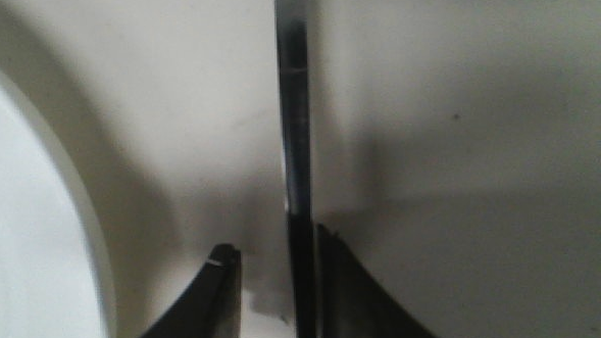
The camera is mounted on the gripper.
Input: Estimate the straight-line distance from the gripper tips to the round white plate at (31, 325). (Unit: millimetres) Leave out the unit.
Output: 79
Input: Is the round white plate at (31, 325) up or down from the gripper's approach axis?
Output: down
